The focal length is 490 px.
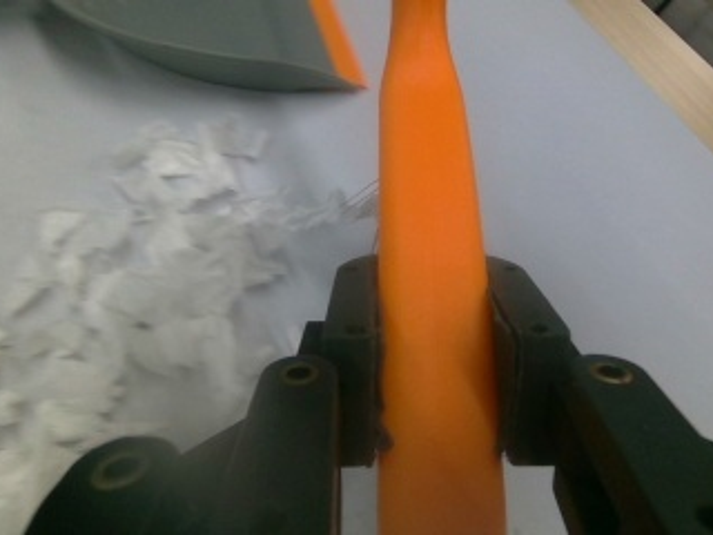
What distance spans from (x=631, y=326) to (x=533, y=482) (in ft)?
0.275

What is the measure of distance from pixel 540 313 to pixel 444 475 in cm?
3.0

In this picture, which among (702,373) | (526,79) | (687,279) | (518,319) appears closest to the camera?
(518,319)

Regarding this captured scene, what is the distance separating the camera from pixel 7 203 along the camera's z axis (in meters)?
0.203

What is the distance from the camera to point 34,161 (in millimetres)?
215

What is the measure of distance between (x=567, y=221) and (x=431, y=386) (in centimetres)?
17.7

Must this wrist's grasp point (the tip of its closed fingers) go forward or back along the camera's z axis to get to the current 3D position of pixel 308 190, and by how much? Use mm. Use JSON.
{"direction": "forward", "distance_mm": 110}

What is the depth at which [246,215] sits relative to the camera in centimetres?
21.1

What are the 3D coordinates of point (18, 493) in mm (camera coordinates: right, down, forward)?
(-99, 66, 147)

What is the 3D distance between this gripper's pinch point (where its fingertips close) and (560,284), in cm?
12.3

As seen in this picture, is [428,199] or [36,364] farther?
[36,364]

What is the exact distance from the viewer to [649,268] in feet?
0.717

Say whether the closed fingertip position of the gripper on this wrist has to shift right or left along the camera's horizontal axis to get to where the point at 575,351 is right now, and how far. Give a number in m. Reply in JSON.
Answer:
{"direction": "right", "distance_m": 0.019}

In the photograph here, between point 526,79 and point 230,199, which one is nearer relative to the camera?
point 230,199

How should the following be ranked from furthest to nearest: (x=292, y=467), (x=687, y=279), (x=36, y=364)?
(x=687, y=279) > (x=36, y=364) > (x=292, y=467)

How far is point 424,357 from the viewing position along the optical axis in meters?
0.082

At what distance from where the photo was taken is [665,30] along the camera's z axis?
1.167 ft

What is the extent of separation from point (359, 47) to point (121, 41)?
12.2 cm

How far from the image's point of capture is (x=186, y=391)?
172 mm

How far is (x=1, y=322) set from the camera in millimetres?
178

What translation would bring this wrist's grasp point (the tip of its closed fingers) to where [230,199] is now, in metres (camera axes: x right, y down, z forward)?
(-0.070, -0.036, 0.103)

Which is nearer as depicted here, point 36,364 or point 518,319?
point 518,319

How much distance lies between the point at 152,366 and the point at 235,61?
0.142m

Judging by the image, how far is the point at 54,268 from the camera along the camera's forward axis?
0.626 ft

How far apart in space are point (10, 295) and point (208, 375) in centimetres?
8.0

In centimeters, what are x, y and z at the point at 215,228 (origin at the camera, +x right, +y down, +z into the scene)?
(-5.9, -1.6, 20.6)

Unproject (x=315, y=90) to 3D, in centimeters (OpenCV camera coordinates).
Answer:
(-2.1, -9.2, 25.2)
